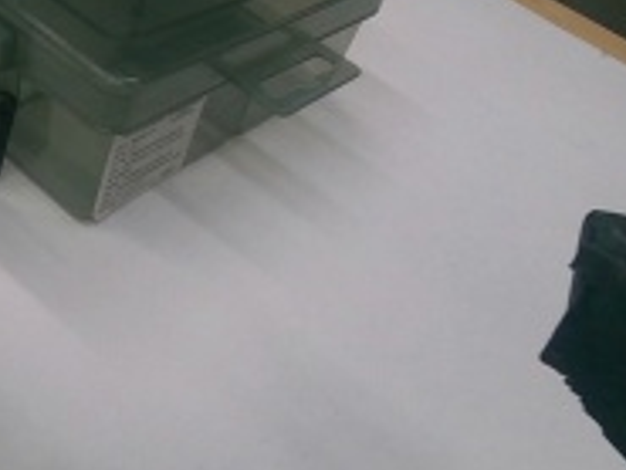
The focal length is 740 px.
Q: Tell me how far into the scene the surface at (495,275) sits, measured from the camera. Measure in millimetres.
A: It's roughly 233 mm from the lens.
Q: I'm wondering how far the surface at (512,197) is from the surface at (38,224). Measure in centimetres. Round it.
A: Best guess: 16 cm.
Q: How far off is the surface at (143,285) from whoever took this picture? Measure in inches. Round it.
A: Depth: 7 in.
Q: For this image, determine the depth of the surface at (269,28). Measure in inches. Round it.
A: 7 in from the camera.
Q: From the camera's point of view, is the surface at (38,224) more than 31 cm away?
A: No.
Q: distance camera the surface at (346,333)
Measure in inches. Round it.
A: Close to 8 in.
